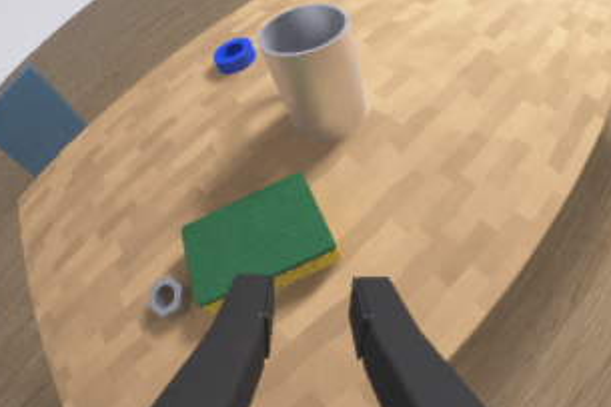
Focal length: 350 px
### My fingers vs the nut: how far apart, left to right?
Left 4.8in.

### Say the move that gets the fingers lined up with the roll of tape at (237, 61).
Left 3.2in, then up 3.7in.

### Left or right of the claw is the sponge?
Left.

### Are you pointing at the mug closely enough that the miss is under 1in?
No.

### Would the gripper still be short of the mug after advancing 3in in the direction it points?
Yes.

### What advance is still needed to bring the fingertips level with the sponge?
Approx. 6.0in.

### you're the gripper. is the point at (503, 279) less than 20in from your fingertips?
Yes.

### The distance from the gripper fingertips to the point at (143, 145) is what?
Approx. 14.8in.

